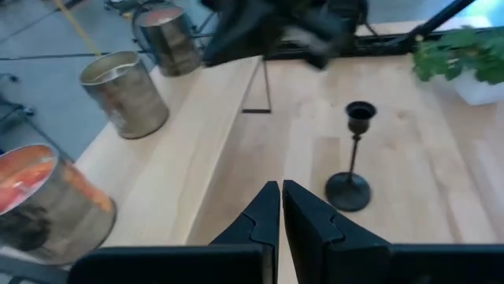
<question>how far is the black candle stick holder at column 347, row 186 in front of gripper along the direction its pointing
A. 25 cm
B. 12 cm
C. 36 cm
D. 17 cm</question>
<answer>A</answer>
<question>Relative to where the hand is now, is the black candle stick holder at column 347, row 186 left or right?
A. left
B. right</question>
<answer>B</answer>
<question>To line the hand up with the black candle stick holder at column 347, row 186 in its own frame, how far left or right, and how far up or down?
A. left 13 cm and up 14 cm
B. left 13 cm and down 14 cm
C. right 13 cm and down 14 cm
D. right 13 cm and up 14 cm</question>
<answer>C</answer>
